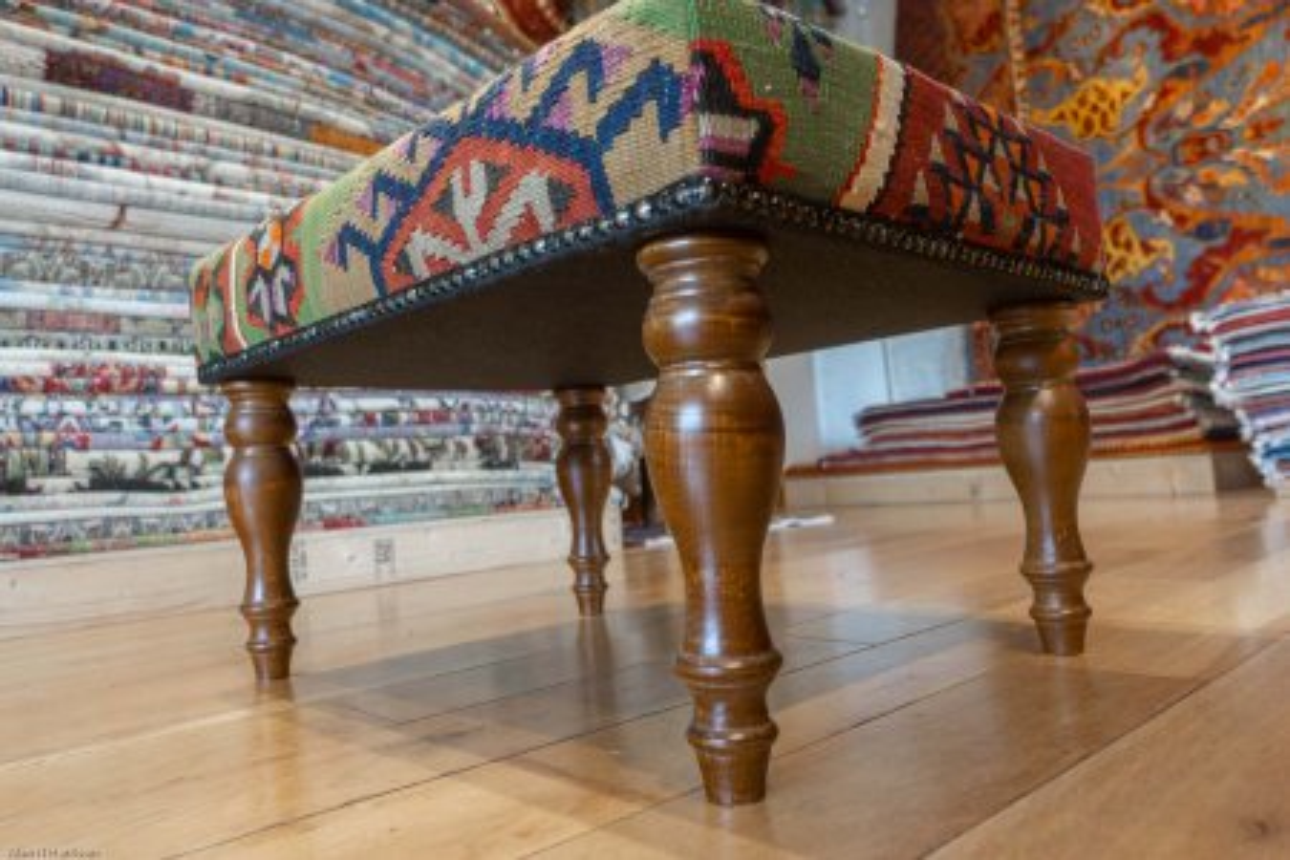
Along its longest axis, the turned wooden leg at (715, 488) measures 0.23 m.
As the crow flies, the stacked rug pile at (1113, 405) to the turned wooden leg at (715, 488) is 1.83 m.
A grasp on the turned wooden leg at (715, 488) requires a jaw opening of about 0.05 m.
